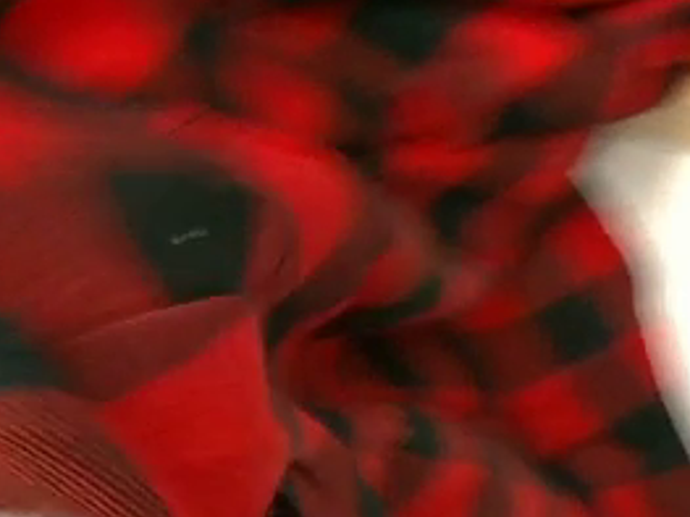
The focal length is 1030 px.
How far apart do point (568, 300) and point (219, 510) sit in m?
0.431

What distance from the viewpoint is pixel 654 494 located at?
0.509 m

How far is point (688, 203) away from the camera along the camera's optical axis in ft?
1.958

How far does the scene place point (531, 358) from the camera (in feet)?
1.714

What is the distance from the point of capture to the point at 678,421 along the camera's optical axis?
526 mm

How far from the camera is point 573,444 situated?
0.515 m

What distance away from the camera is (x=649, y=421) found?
52.4cm

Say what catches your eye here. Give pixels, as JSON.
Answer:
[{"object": "shirt", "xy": [200, 255]}]

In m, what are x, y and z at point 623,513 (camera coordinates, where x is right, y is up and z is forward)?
(0.136, -0.125, 0.504)

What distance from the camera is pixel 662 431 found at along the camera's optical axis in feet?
1.712

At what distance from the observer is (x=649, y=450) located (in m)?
0.518

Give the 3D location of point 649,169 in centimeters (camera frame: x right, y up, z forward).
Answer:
(17.4, 5.0, 61.5)
